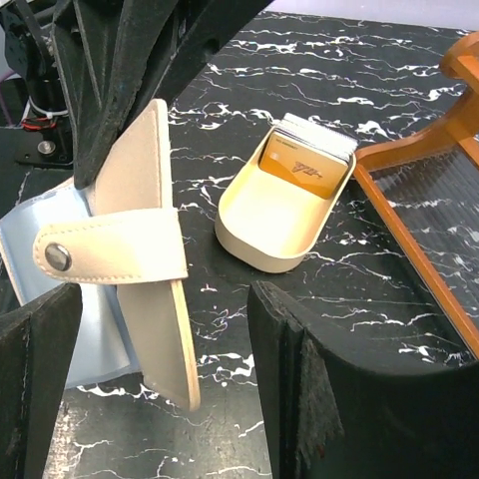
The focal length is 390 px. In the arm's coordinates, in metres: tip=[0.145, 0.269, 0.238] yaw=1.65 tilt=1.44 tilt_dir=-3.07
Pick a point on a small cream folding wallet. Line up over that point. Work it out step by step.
Small cream folding wallet: pixel (112, 241)
Spot straight below the gripper: (163, 287)
Gap right in the image ≈ -0.016 m
Gap up in the image ≈ -0.004 m
Image right, in the arm's axes = (cos(yaw), sin(yaw)) = (cos(1.65), sin(1.65)) = (-0.079, 0.997)
Image up, in the arm's axes = (-sin(yaw), cos(yaw)) = (-0.997, -0.079)
Move = gap right × image right + gap up × image up = -0.016 × (-0.079, 0.997) + (-0.004) × (-0.997, -0.079) = (0.005, -0.016) m
Goal = tip + move = (0.145, 0.269) + (0.005, -0.016) = (0.150, 0.253) m
Length of the move = √(0.005² + (-0.016)²) = 0.017 m
Lined up before the move (within 0.02 m)? 0.017 < 0.02, so yes
